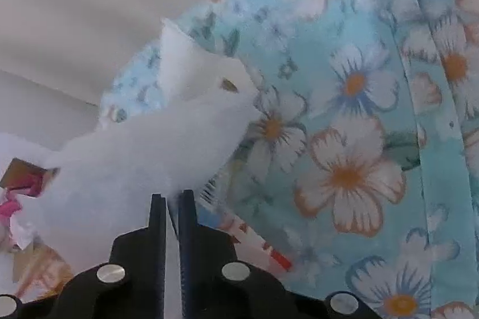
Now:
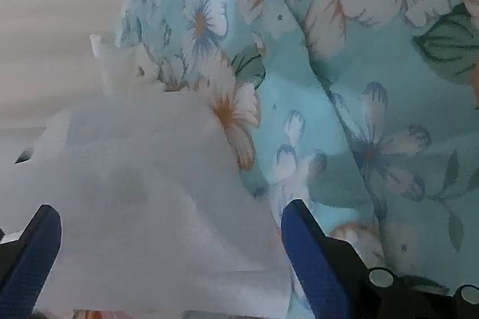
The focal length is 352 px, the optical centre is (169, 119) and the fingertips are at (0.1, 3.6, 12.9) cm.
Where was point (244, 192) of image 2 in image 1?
[343, 253]
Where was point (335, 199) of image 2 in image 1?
[452, 281]
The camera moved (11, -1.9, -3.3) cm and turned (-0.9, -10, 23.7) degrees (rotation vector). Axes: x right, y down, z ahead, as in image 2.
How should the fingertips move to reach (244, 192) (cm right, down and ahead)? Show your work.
Match in image 1: (343, 253)
Lens distortion: too large to triangulate
Estimated depth ~ 17.0 cm
Right of the camera ~ 3.7 cm
Down from the camera ~ 3.7 cm
Offset = (right, down, depth) - fingertips = (3.7, 3.7, 17.0) - (0.1, 3.6, 12.9) = (3.6, 0.1, 4.1) cm
Between the fingers? no
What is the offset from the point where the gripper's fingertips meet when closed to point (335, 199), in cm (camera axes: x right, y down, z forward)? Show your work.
Match in image 1: (452, 281)
Lens distortion: too large to triangulate
Estimated depth ~ 12.0 cm
Right of the camera ~ 6.3 cm
Down from the camera ~ 3.0 cm
Offset = (right, down, depth) - fingertips = (6.3, 3.0, 12.0) - (0.1, 3.6, 12.9) = (6.2, -0.6, -0.9) cm
Between the fingers? no
